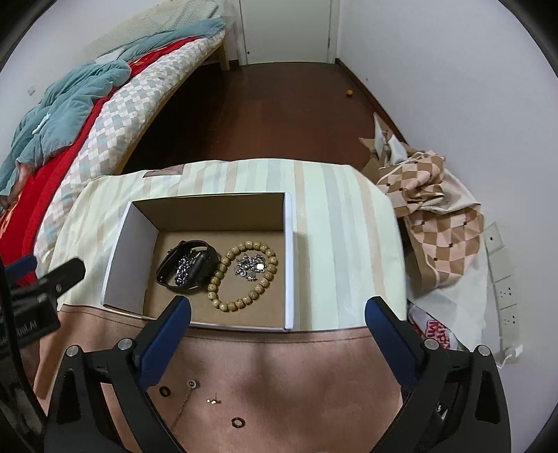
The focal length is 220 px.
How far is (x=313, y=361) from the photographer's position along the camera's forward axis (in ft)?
0.592

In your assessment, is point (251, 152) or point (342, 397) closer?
point (342, 397)

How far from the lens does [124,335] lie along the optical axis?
0.189m

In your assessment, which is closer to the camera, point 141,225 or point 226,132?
point 141,225

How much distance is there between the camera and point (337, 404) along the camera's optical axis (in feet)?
0.509

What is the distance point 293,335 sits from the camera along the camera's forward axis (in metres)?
0.195

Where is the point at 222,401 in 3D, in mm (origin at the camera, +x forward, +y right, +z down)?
(159, -58, 176)

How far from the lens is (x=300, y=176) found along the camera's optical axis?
0.287 m

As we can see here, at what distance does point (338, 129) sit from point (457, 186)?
0.724 metres

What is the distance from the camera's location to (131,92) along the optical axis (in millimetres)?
496

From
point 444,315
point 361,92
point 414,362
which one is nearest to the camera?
point 414,362

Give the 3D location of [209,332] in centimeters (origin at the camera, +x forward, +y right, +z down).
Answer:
(19.7, -7.3, 11.0)

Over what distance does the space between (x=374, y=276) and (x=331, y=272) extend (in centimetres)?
5.1

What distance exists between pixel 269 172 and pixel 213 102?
130.3cm

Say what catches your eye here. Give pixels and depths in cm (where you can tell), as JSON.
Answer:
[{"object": "wooden bead bracelet", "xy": [240, 279]}, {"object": "silver chain", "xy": [186, 268]}, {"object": "thin chain", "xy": [184, 401]}, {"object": "cardboard box", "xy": [289, 265], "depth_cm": 15.9}, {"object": "pink cloth", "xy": [279, 370], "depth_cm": 17.7}]

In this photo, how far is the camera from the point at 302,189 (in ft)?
0.908

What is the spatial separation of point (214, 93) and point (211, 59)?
686 mm

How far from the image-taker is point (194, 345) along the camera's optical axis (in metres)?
0.190
